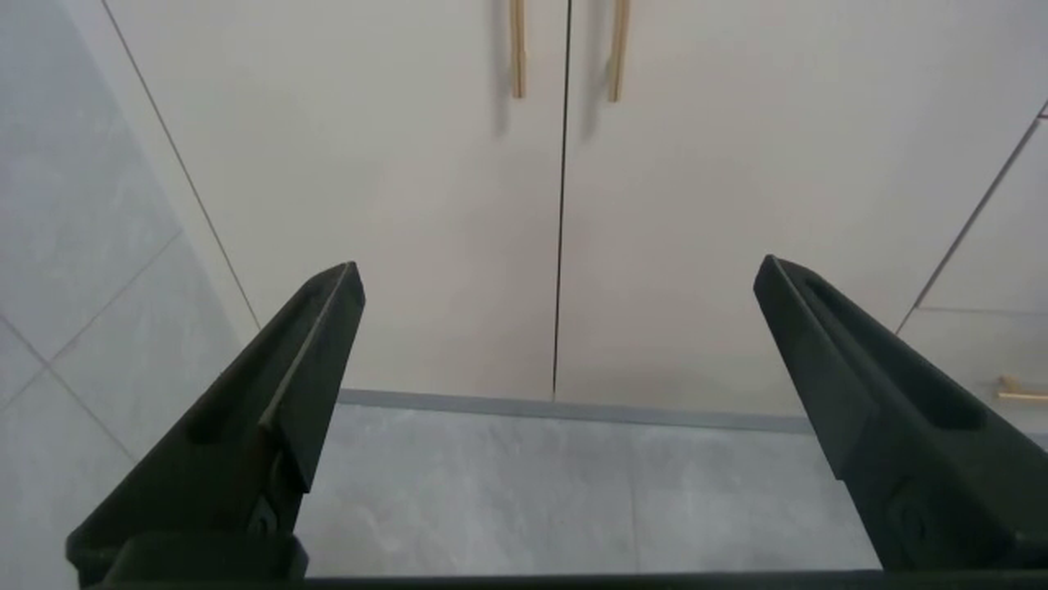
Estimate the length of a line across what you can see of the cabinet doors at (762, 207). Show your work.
Actual size ≈ 36.4 cm
Edges: (567, 207), (973, 207)
Apparent size = 973 - 567 = 406 px
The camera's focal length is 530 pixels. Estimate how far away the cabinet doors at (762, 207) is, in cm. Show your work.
Depth = focal length × actual size / apparent size = 530 × 36.4 / 406 = 47.5 cm
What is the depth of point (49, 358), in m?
0.451
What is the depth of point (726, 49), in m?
0.397
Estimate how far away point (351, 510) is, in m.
0.714
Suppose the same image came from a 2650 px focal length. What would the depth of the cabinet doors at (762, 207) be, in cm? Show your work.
Depth = focal length × actual size / apparent size = 2650 × 36.4 / 406 = 237.6 cm
